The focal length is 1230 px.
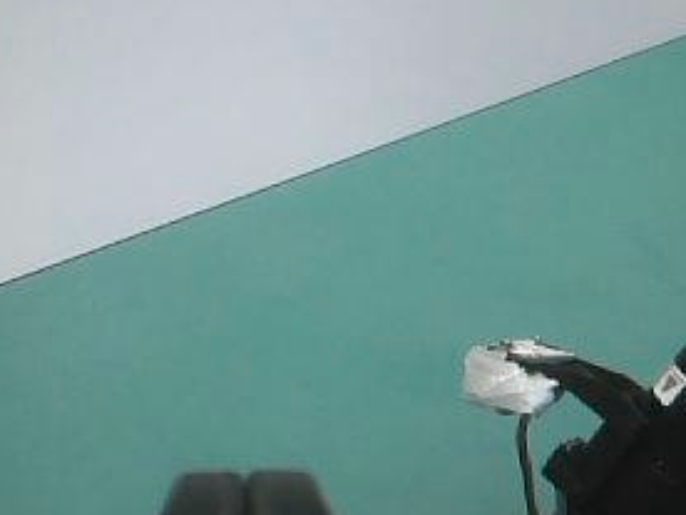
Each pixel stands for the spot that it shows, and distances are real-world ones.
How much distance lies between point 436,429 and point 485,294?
0.107m

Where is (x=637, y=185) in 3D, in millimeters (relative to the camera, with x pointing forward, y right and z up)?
(833, 193, 48)

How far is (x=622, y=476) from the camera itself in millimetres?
546

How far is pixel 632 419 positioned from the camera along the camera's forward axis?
0.538 meters

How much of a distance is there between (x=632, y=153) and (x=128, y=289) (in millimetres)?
355

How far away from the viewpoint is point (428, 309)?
2.472 feet

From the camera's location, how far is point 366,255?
0.785m

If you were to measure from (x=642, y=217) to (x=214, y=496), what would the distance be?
2.405ft

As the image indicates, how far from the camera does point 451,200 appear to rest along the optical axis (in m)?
0.822

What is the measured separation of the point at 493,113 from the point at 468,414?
0.883 feet

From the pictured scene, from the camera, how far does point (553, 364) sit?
55.8cm

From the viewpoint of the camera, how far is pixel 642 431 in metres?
0.539

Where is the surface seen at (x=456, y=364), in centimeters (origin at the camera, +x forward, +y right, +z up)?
(72.4, 6.5, -6.2)

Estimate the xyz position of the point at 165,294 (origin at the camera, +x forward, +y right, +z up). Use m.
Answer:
(0.760, -0.111, -0.023)

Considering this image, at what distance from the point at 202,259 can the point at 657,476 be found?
344 millimetres

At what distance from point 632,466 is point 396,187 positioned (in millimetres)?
330

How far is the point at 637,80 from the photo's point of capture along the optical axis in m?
0.913

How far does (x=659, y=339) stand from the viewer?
739 millimetres
